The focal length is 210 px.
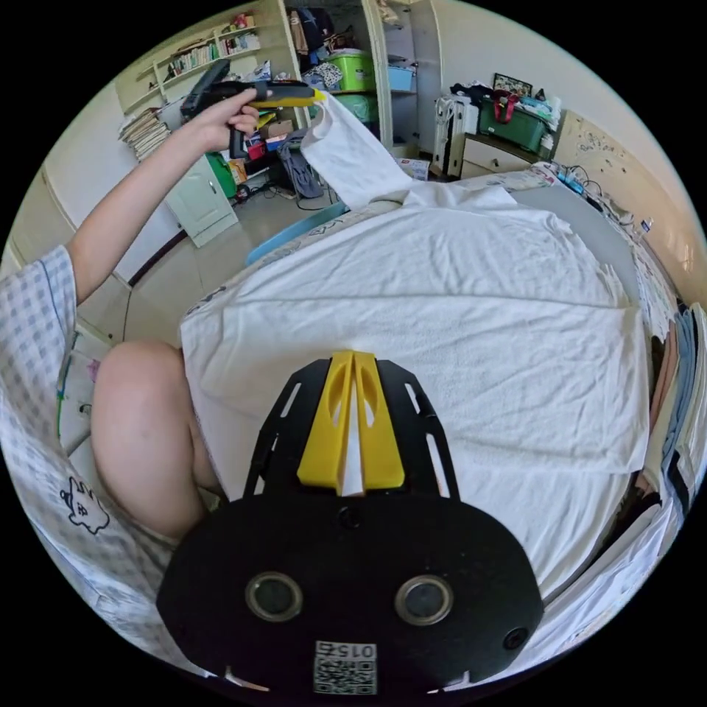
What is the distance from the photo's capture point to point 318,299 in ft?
0.81

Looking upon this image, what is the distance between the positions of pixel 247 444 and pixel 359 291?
0.703ft

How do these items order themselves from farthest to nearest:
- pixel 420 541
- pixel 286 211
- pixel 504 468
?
pixel 286 211 > pixel 504 468 > pixel 420 541

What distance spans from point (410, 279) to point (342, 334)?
0.12 meters

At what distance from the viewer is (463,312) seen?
0.22m

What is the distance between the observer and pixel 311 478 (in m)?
0.06

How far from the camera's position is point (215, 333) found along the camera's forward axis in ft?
0.79

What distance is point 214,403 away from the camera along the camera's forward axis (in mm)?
206

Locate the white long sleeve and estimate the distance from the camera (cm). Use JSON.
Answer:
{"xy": [442, 309], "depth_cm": 22.5}

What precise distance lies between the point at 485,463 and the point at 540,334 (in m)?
0.18

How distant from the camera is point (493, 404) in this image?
0.18 meters

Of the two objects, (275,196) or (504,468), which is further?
(275,196)

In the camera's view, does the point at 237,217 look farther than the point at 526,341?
Yes

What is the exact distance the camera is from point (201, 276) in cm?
129.8

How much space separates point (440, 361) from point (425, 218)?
11.27 inches

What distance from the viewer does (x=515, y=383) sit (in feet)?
0.60

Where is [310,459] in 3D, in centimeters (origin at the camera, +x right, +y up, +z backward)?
(-1.6, -3.2, -6.6)

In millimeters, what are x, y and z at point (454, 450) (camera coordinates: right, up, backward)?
(89, -78, -168)
